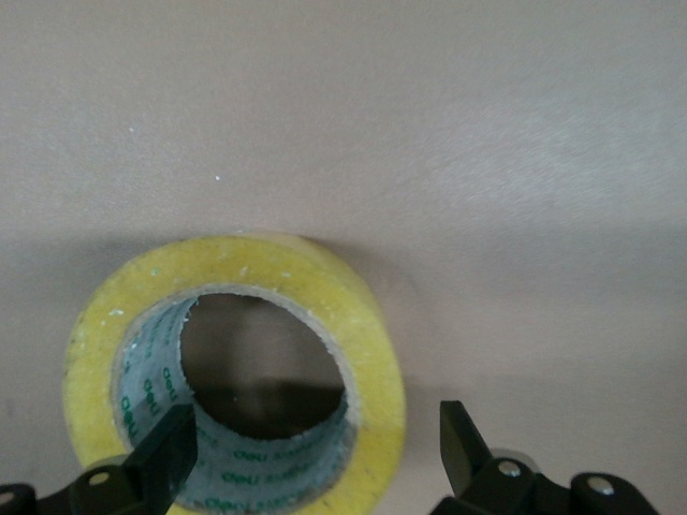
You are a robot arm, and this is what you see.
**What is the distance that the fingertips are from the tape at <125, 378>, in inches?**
That's about 2.8 in.

